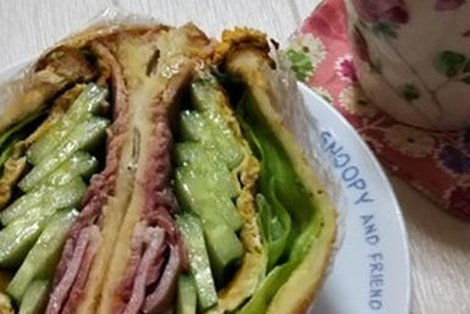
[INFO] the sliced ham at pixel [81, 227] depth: 44.8cm.
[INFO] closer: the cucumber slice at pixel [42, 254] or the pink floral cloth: The cucumber slice.
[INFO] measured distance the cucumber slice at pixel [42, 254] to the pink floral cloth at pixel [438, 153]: 16.0cm.
